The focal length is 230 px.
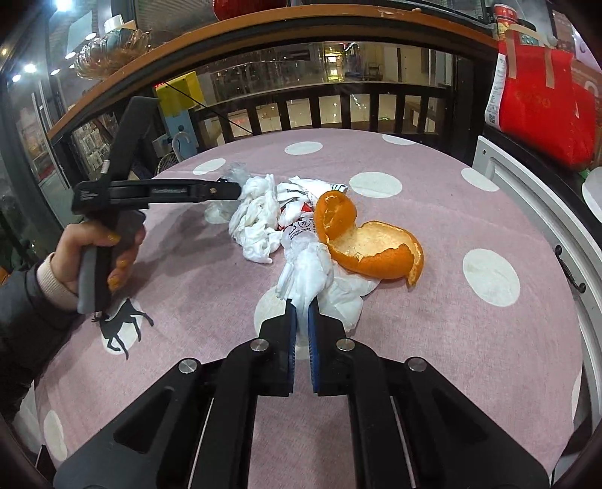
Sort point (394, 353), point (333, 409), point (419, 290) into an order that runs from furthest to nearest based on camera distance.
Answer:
point (419, 290) → point (394, 353) → point (333, 409)

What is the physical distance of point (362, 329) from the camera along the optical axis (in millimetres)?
155

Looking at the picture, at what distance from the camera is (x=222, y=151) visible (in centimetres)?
46.6

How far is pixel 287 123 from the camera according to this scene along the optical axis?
0.952 m

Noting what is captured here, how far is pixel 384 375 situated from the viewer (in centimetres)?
6.1

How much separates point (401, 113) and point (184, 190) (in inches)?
44.01

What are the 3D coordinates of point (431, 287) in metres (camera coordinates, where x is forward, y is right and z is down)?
(0.169, 0.108, 0.036)

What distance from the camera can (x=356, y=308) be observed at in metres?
0.148

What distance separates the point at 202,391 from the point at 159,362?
13.3 centimetres

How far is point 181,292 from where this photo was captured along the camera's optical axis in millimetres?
199

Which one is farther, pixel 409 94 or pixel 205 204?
pixel 409 94

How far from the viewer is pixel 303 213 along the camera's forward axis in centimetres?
21.2

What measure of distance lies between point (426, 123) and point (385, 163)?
957 mm

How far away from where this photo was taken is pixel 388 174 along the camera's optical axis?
302 millimetres

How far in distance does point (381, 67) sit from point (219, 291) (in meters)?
1.141

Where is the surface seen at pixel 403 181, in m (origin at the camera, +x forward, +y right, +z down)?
(0.285, 0.138, -0.084)

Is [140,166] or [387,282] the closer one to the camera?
[387,282]

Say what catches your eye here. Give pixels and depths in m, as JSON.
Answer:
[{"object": "thin white crumpled tissue", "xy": [319, 278], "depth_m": 0.136}, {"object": "curled orange peel", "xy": [372, 244], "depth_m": 0.166}, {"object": "twisted white tissue wad", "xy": [256, 222], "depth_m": 0.227}]
